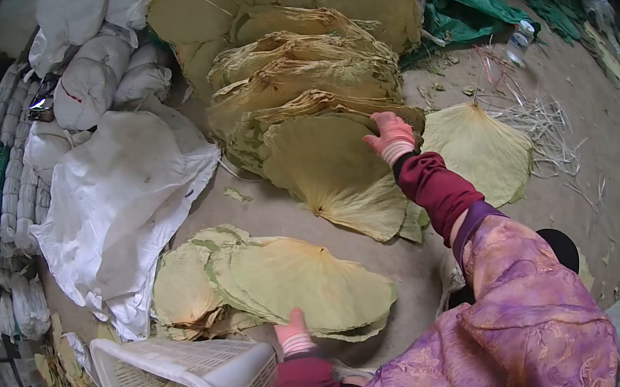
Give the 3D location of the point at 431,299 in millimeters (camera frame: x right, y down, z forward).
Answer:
(346, 294, 584)

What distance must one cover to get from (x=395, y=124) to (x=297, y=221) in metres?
0.403

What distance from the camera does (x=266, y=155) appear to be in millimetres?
654

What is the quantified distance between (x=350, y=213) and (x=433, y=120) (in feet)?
1.275

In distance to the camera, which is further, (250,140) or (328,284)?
(250,140)

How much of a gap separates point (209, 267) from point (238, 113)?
0.412 metres

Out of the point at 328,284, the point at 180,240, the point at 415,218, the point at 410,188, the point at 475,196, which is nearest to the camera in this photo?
the point at 475,196

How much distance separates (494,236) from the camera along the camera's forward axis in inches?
9.11

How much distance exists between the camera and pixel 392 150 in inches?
18.75

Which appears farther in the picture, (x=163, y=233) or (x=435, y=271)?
(x=163, y=233)

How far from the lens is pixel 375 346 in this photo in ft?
1.918

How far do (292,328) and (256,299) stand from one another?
0.114m

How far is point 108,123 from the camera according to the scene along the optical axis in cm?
77.1

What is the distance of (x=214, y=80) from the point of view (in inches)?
25.97

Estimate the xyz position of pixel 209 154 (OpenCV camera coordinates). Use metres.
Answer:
(-0.362, -0.144, 0.831)

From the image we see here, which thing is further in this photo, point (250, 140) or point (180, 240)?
point (180, 240)

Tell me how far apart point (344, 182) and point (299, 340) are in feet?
1.351

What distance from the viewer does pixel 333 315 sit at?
0.465 m

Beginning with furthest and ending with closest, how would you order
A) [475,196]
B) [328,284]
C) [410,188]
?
[328,284]
[410,188]
[475,196]

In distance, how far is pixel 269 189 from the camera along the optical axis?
30.01 inches

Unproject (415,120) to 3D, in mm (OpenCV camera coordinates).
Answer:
(258, -181, 543)

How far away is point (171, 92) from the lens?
95.7 centimetres

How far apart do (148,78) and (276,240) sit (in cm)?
96.0
